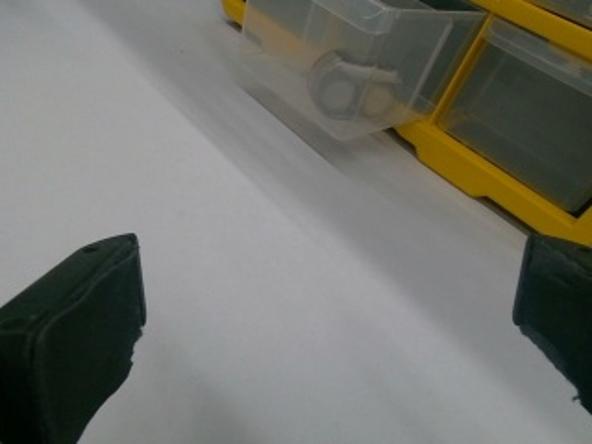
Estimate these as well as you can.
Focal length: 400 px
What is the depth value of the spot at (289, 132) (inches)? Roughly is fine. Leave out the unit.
11
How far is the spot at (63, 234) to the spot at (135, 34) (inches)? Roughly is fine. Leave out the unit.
9
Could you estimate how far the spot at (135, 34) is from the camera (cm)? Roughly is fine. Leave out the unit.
33
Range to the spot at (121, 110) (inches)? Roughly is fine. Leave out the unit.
10
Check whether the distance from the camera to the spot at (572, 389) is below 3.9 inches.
No
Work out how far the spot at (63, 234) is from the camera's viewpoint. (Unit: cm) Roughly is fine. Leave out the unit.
17
